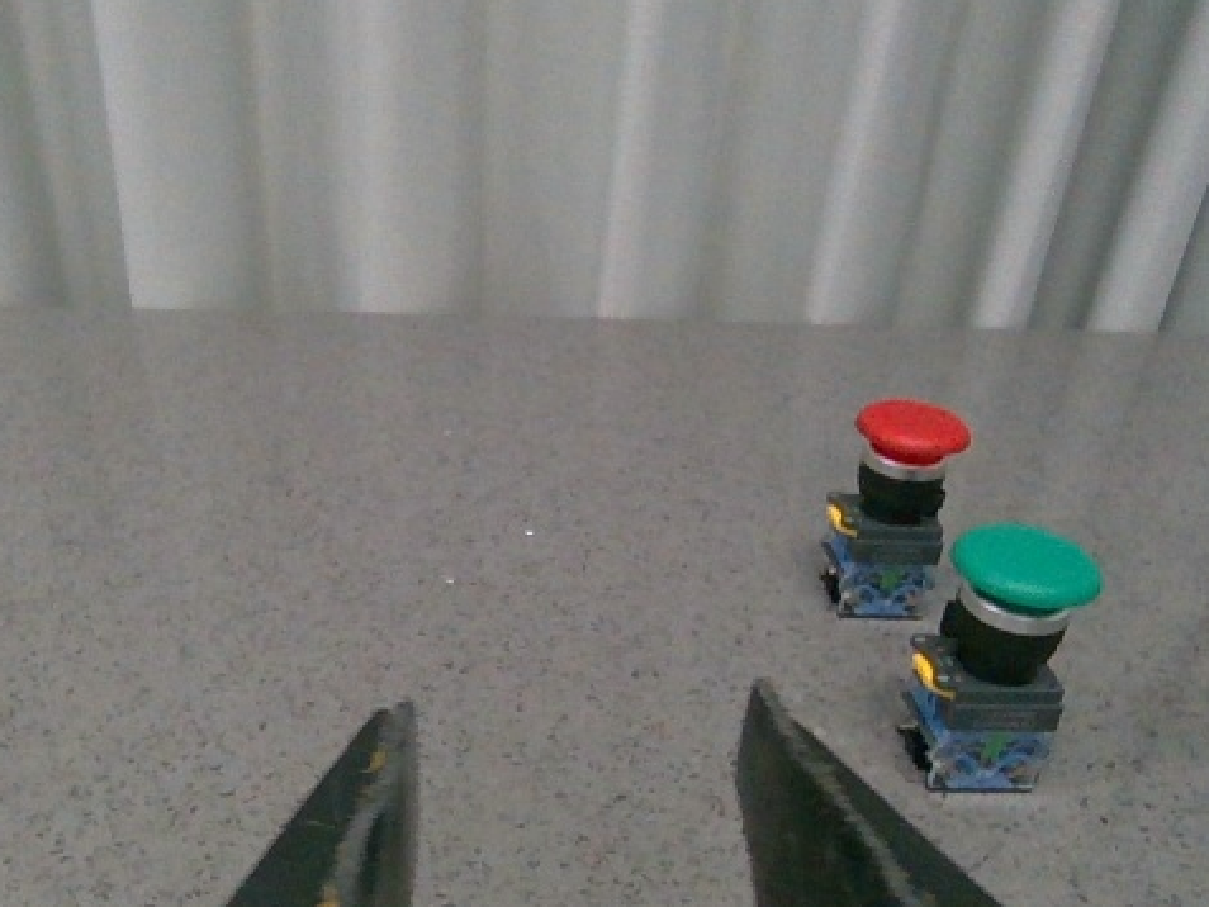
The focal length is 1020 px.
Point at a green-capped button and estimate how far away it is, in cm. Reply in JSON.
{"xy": [1022, 568], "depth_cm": 26.9}
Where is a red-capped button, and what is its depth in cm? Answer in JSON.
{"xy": [916, 434], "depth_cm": 34.8}
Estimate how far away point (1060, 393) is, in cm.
58.6
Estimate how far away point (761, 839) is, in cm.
9.2
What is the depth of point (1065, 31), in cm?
59.4
